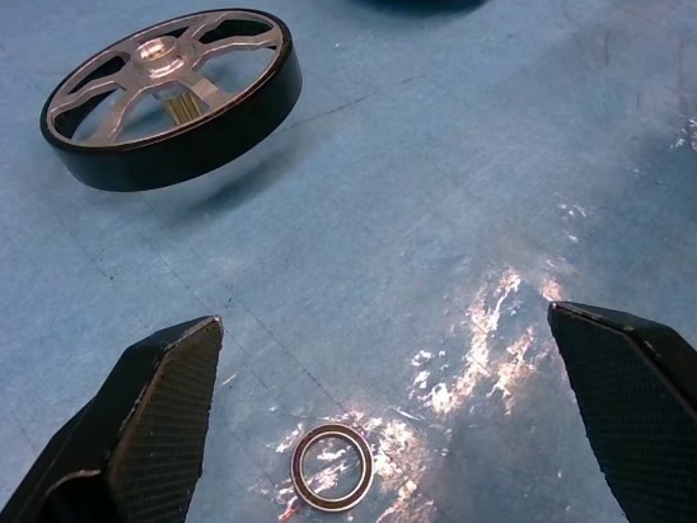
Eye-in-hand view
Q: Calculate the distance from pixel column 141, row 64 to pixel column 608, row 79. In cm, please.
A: Around 18.6 cm
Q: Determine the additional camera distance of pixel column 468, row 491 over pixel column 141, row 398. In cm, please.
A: Around 5.5 cm
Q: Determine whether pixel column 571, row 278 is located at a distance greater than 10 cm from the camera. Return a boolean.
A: True
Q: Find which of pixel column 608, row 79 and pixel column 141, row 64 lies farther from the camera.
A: Pixel column 608, row 79
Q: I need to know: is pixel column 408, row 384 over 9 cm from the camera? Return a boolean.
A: True
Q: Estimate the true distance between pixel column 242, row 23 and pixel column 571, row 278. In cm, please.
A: Around 14.5 cm
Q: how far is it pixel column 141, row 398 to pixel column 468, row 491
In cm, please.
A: Around 9.0 cm
